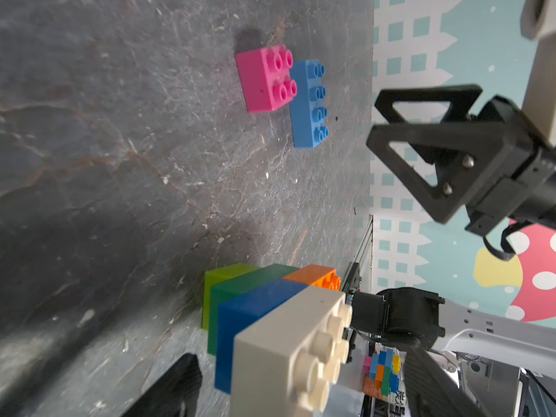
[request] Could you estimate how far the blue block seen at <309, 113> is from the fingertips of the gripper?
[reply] 0.183 m
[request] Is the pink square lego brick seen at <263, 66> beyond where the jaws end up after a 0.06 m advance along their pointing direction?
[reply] yes
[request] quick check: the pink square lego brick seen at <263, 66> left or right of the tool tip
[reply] left
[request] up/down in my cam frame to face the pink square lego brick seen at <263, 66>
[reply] up
